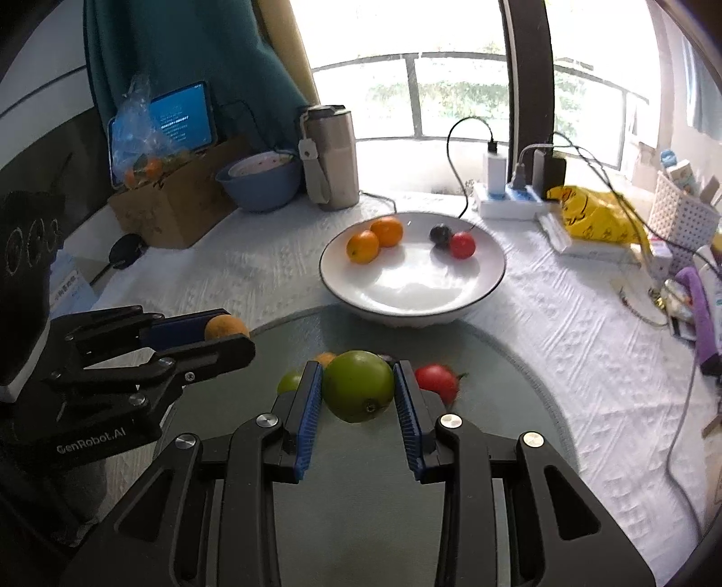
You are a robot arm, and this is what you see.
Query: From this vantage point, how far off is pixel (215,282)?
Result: about 32.6cm
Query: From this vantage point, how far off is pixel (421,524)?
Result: about 11.5cm
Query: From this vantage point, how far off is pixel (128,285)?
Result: about 36.6cm
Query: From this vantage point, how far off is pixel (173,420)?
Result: about 18.6cm
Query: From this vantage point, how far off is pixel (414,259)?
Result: about 28.9cm
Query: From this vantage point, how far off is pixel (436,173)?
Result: about 166.9cm
